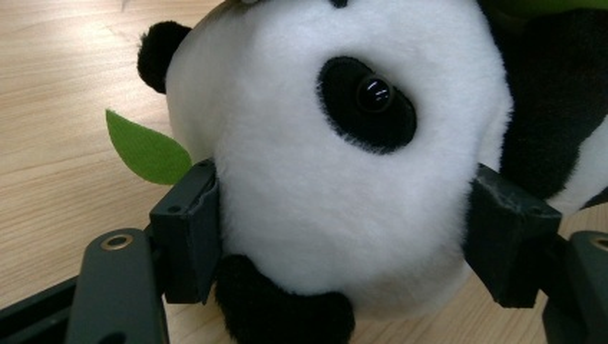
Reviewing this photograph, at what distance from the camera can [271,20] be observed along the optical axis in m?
0.067

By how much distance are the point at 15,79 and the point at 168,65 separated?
0.477 feet

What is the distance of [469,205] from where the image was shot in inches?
2.99

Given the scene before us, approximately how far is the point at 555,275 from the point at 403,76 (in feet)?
0.167

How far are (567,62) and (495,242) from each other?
4.7cm

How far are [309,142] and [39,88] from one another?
19.3 centimetres

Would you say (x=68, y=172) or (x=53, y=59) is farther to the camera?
(x=53, y=59)

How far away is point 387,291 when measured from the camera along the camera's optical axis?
2.97 inches

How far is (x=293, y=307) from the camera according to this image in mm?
72

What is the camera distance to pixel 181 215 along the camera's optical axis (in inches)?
2.53

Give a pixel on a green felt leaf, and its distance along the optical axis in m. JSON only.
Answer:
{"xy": [146, 151], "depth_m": 0.113}

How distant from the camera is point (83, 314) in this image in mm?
47

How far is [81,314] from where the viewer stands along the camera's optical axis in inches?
1.86

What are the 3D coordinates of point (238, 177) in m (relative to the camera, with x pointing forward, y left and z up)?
(0.075, 0.016, -0.001)

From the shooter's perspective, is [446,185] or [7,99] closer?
[446,185]

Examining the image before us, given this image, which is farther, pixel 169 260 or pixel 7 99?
pixel 7 99

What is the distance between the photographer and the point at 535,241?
0.208 feet

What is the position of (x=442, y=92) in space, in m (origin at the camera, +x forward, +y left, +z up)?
(0.070, -0.031, 0.018)
